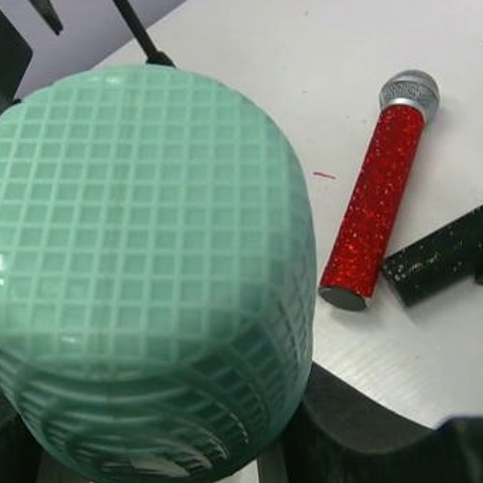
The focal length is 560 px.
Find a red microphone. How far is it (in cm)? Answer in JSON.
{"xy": [410, 96], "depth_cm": 47.5}
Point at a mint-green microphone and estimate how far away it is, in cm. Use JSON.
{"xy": [130, 230], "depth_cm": 6.1}
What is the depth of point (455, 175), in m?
0.461
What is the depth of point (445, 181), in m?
0.463
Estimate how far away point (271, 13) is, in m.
0.725
